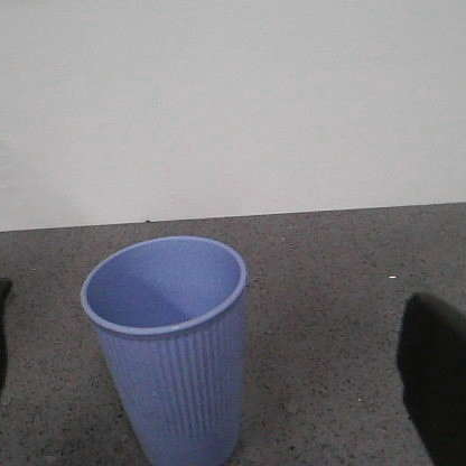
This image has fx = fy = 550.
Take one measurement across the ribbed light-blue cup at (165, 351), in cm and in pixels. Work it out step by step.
Physical size ≈ 6.9 cm
Edge pixels: (103, 351), (243, 351)
Size in the image = 243 - 103 = 140 px
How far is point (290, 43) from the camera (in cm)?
48.4
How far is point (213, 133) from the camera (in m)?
0.525
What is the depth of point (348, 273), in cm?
44.8
